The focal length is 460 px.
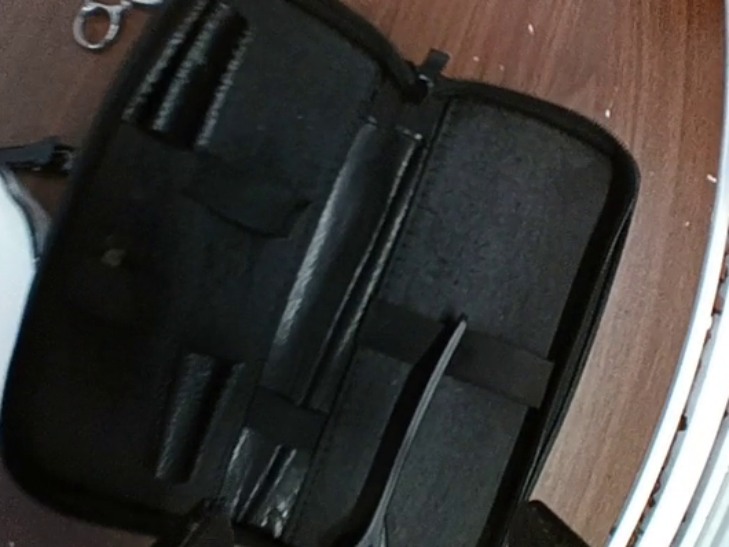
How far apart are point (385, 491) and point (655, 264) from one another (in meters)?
0.16

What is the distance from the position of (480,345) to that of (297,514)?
101 mm

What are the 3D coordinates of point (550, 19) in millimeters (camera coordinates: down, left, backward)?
(-128, -93, -197)

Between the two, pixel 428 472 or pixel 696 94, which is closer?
pixel 428 472

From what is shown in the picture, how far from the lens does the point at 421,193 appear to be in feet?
0.59

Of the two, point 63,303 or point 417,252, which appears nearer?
point 63,303

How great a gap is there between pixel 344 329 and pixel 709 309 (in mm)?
179

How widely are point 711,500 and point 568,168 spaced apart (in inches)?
7.49

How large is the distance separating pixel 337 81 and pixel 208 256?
0.274 ft

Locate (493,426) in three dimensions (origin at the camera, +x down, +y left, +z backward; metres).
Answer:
(0.060, -0.050, -0.169)

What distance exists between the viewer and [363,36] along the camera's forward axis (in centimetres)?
17.1

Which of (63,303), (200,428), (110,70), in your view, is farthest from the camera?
(110,70)

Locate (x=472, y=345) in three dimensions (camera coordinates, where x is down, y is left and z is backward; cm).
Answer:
(2.7, -4.1, -17.1)

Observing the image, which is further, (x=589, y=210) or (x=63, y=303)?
(x=589, y=210)

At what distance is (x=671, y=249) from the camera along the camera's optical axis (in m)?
0.19

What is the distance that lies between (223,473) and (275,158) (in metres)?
0.12

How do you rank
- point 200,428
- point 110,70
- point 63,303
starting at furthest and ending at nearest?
point 110,70 > point 200,428 > point 63,303

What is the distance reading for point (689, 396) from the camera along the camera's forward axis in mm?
182

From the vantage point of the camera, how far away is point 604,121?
192 mm

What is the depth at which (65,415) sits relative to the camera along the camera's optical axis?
135 mm

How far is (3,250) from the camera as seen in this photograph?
0.14 m

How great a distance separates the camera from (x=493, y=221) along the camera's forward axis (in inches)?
7.03

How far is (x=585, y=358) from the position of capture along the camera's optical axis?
0.17 meters
